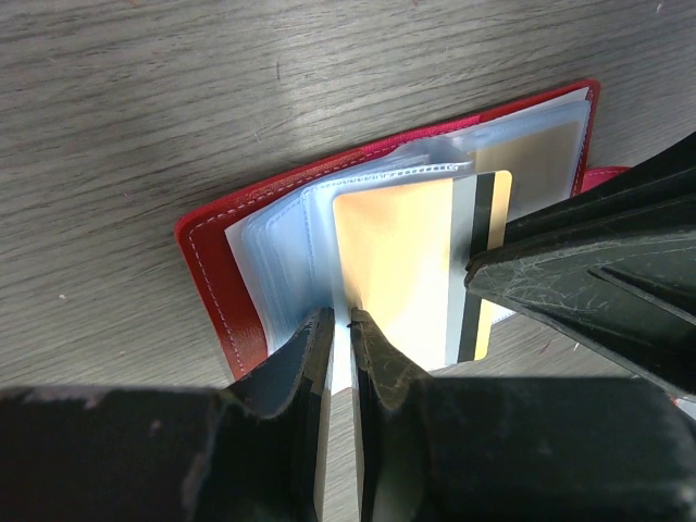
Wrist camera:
Horizontal alignment with the gold card at pixel 398,256 requires moving which way, left or right? Looks like right.
distance gripper fingertips→the card holder at pixel 212,283? Give it in inches. About 1.8 inches from the card holder at pixel 212,283.
How far ahead of the fingertips is the gold card at pixel 398,256, measured along the gripper's pointing direction? Give it in inches. Around 0.4 inches to go.
